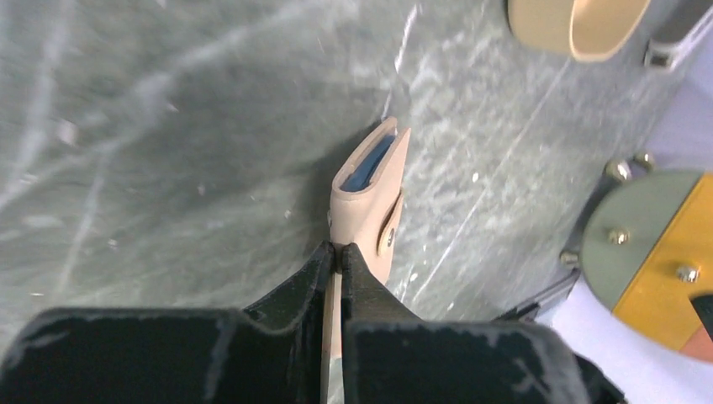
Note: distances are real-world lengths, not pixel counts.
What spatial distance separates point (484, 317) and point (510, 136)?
0.280m

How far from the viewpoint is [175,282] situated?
0.164 meters

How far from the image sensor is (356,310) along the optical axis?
0.261ft

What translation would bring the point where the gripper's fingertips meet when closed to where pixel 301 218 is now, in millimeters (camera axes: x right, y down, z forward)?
(-23, -10, 44)

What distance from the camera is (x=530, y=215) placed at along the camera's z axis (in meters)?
0.403

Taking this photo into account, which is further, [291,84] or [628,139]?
[628,139]

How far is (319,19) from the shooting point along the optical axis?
0.148 m

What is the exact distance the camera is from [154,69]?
121 millimetres

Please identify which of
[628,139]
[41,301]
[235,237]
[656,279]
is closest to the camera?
[41,301]

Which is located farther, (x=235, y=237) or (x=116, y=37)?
(x=235, y=237)

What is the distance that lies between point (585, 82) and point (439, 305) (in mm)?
252

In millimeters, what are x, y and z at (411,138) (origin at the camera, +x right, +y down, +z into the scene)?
(34, -39, 218)

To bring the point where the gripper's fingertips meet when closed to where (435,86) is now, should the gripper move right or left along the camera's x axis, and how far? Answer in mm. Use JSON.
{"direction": "right", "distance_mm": 53}

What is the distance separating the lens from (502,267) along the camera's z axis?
0.426 m

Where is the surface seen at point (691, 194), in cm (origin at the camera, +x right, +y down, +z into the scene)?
(39.2, -1.2, 41.9)

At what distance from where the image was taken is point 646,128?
537 mm

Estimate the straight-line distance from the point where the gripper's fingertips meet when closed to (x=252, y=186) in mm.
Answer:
51

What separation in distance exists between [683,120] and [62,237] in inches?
31.02

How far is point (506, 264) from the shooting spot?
0.430 metres

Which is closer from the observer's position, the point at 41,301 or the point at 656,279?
the point at 41,301

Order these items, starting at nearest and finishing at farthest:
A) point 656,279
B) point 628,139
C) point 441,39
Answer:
1. point 441,39
2. point 656,279
3. point 628,139

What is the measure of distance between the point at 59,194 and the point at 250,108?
0.072 metres

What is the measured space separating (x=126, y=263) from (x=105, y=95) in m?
0.067

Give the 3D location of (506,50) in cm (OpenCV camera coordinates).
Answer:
(9.8, -10.0, 23.5)

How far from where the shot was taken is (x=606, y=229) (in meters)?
0.493

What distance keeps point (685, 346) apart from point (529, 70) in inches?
17.36

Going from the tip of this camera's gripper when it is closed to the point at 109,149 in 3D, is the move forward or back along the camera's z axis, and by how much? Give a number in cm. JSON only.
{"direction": "back", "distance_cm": 2.5}
